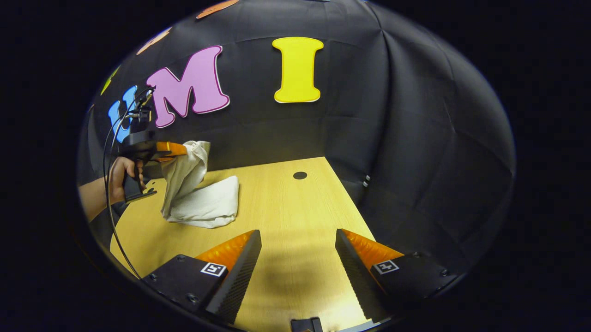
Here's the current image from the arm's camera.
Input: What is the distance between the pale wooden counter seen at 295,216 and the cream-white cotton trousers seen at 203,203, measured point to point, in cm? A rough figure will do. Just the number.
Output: 32
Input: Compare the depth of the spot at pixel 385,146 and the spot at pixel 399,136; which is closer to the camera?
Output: spot at pixel 399,136
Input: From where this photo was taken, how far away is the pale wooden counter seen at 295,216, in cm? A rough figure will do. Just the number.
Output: 40
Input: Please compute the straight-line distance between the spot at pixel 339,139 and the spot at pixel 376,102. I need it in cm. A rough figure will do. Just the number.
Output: 26
